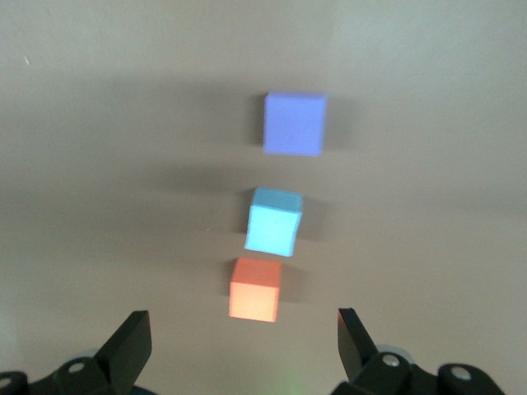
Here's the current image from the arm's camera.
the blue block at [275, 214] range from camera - 37.3 centimetres.
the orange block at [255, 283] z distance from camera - 42.1 centimetres.
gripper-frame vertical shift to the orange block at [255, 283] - Down 8.2 centimetres.
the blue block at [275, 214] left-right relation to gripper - Right.
